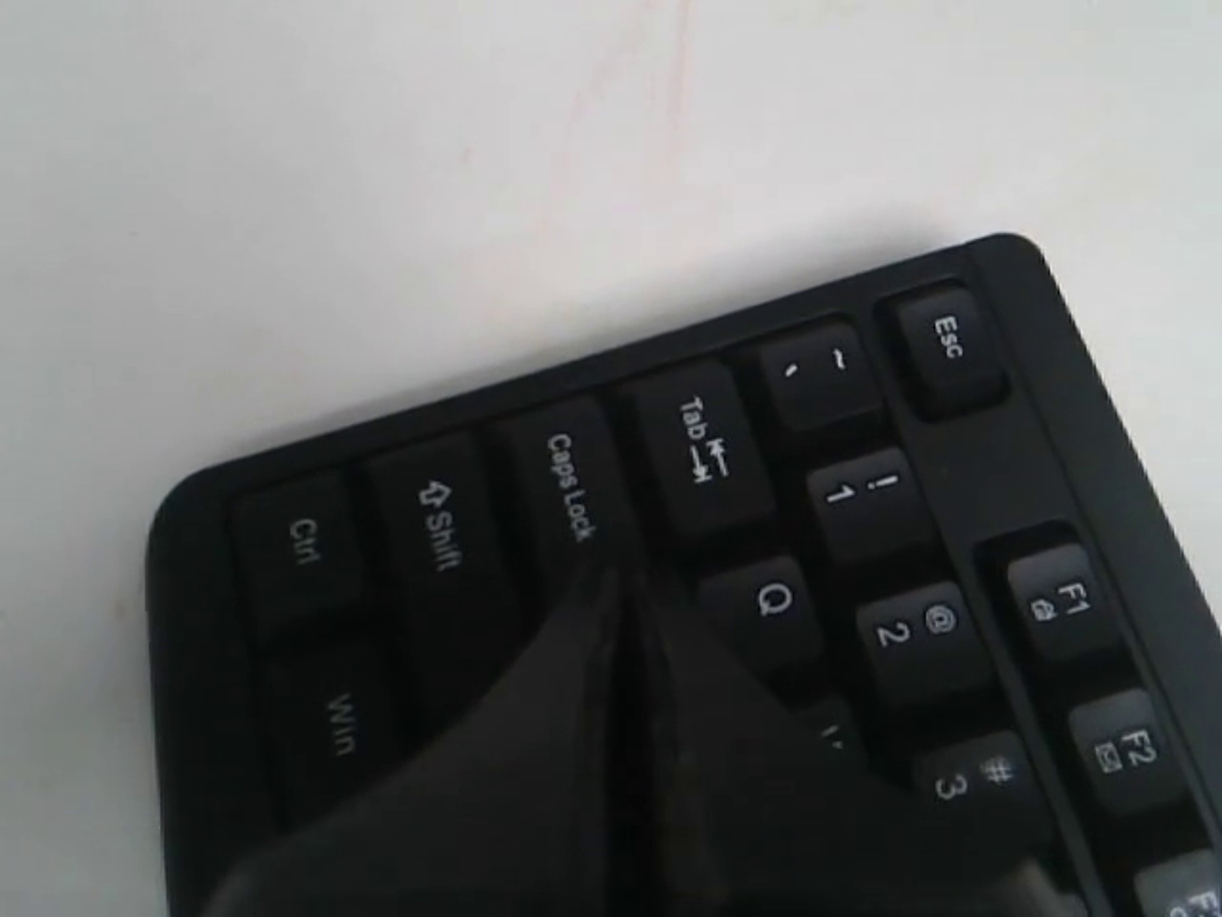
Query: With the gripper opened to 2.8 centimetres, will the key near x=294, y=533 fit between the fingers?
1. No
2. Yes
Result: 2
